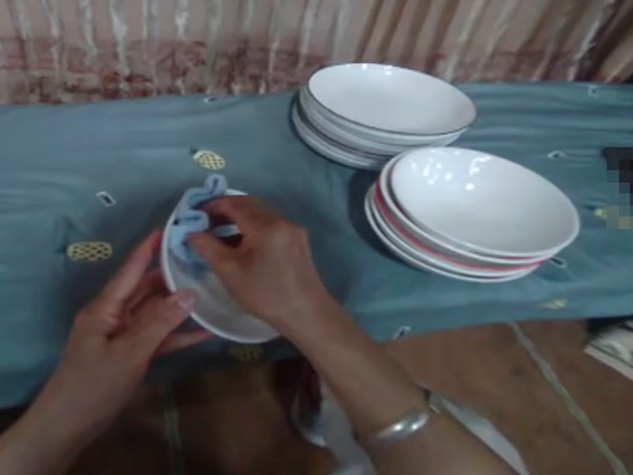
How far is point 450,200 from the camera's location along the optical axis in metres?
0.471

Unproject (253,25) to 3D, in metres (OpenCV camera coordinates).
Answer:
(-0.121, -0.577, 0.923)

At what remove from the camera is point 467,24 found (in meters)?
1.084

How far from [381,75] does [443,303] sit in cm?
31.0

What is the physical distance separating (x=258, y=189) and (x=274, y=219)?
0.600ft

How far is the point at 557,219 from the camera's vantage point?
456mm

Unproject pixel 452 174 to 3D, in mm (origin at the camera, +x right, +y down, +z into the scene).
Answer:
(117, -76, 462)

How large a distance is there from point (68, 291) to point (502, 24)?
1.161m

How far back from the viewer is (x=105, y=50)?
93.3 cm

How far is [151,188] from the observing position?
0.484 metres

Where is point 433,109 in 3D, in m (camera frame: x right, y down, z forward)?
(0.123, -0.178, 0.526)

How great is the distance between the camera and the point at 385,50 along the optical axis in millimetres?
1053

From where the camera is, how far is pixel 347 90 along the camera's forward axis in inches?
20.28

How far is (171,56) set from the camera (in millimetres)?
994

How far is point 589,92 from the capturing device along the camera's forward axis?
30.33 inches
